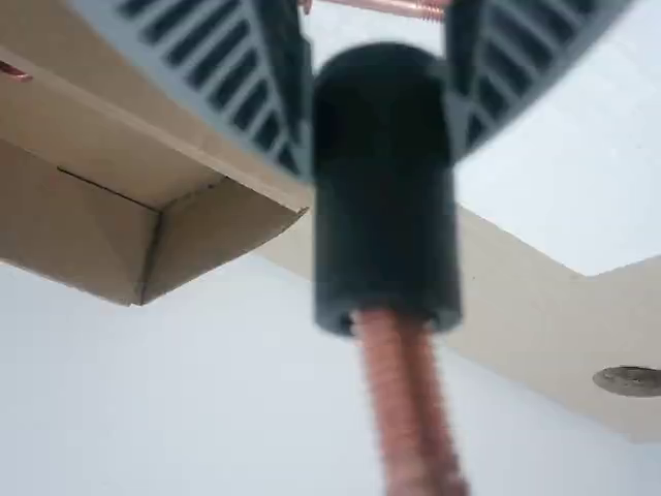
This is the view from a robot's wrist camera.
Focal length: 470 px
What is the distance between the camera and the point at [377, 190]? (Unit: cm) About 12.5 centimeters from the camera.
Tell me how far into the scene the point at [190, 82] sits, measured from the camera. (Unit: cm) About 10.3 centimeters from the camera.
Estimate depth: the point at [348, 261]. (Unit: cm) Depth: 12.2 centimeters.
